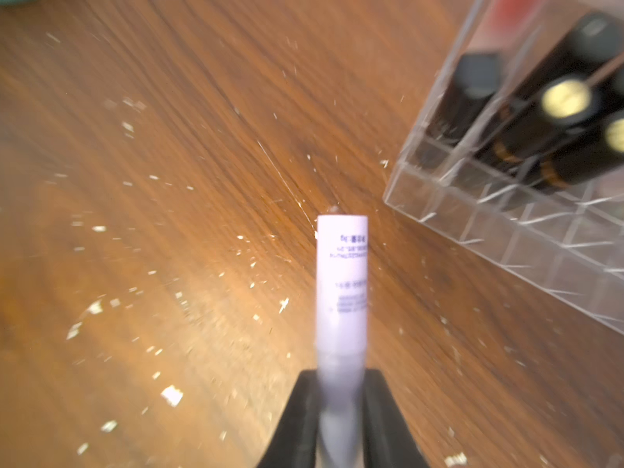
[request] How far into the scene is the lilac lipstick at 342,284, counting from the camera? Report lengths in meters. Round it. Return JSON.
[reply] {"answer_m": 0.09}
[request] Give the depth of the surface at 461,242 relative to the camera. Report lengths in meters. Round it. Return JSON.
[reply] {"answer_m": 0.18}
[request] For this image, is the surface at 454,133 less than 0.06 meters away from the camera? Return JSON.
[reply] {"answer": false}
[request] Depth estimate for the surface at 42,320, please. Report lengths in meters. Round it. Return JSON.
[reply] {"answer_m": 0.21}
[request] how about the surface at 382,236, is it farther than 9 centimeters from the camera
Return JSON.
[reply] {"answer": true}
